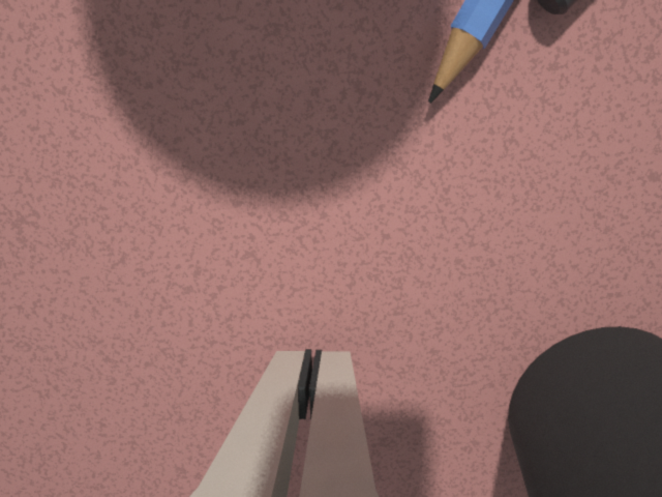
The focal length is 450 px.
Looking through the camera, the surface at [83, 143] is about 10.3 cm away.
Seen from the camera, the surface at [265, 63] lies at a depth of 9.6 cm.
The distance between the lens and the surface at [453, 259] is 10.8 cm.
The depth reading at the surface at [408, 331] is 11.4 cm.
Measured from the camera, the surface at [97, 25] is 9.6 cm away.
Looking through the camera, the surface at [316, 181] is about 10.4 cm away.
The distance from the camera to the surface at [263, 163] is 10.3 cm.
